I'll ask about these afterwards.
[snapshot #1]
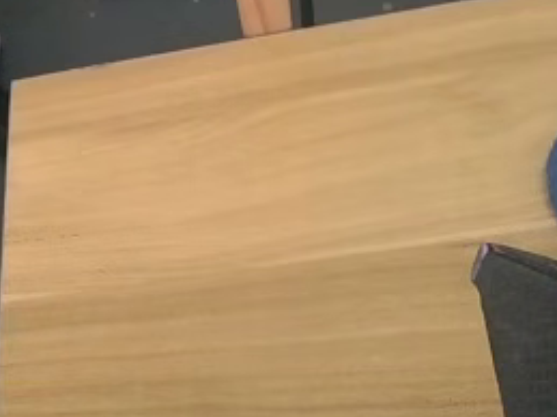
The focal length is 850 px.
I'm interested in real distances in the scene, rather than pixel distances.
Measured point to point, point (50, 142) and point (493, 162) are 17.2 centimeters apart.
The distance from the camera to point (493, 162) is 30.6 centimeters.
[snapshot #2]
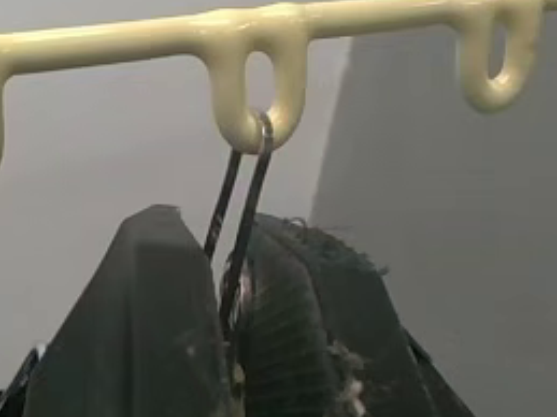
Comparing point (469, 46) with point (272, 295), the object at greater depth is point (469, 46).
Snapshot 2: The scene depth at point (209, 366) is 7.0 centimeters.
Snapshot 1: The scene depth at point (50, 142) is 34.5 centimeters.
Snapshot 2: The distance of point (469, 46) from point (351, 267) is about 8.5 centimeters.
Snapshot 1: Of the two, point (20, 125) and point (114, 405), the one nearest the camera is point (114, 405).
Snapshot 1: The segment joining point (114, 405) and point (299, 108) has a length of 13.2 centimeters.
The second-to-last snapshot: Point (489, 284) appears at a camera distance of 10.8 centimeters.
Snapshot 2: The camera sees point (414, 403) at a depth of 7.1 centimeters.
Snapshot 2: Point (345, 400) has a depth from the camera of 6.9 centimeters.
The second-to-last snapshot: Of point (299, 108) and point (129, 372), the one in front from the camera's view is point (129, 372).
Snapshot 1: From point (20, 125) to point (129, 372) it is 12.8 centimeters.
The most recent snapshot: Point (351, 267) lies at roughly 8.6 centimeters from the camera.
